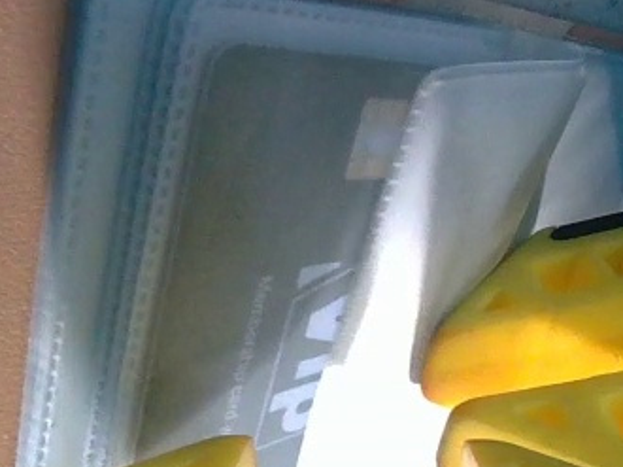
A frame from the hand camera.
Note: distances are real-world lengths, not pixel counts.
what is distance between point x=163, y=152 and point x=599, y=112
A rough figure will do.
10cm
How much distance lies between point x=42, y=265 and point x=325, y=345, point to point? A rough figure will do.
5cm
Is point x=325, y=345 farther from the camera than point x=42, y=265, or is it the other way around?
Point x=325, y=345
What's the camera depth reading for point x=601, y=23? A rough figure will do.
14cm
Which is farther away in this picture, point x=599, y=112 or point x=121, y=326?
Point x=599, y=112
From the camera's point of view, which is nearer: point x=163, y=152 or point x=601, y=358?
Point x=163, y=152
